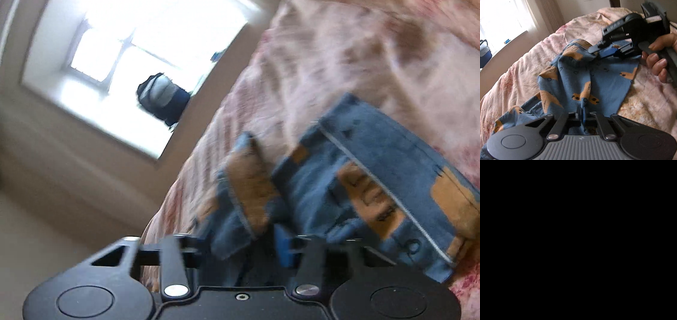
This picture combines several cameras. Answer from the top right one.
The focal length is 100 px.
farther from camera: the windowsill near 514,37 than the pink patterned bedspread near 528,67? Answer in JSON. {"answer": true}
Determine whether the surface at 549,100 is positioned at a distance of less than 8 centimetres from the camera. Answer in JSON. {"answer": false}
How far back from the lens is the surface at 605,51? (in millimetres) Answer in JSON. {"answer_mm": 232}
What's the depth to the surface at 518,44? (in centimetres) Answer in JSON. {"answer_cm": 121.0}
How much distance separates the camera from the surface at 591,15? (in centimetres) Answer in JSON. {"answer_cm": 51.6}
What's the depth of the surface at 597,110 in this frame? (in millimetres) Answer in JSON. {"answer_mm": 158}
